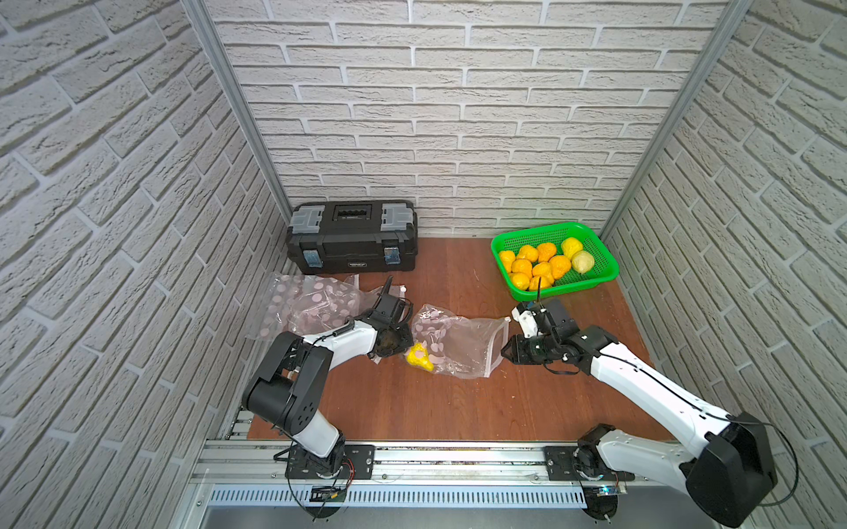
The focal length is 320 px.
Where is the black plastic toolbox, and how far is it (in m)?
(355, 236), 0.992 m
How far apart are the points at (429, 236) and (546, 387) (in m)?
0.68
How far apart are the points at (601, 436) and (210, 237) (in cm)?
99.0
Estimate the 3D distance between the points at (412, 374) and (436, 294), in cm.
27.7
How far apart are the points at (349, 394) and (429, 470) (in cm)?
27.8
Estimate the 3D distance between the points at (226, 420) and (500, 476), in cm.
72.8
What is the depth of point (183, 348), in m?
0.70
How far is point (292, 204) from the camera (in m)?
1.15
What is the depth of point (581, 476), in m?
0.74
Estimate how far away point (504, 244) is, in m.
1.12
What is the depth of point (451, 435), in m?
0.80
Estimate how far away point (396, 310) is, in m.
0.78
